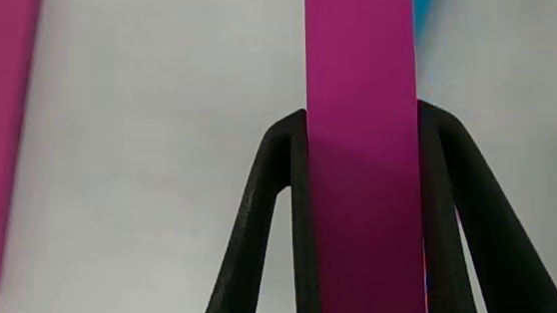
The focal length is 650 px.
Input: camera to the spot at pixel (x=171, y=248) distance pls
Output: The spot at pixel (x=171, y=248) lies at roughly 19.8 centimeters from the camera.
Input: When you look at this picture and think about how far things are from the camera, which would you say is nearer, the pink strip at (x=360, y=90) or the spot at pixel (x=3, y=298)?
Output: Between the pink strip at (x=360, y=90) and the spot at pixel (x=3, y=298), the one closer to the camera is the pink strip at (x=360, y=90).
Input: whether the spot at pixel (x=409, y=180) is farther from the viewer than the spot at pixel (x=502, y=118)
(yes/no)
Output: No.
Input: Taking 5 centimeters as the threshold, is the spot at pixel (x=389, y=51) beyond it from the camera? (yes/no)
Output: Yes.
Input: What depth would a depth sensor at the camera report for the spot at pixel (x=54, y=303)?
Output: The distance from the camera to the spot at pixel (x=54, y=303) is 20.1 centimeters.
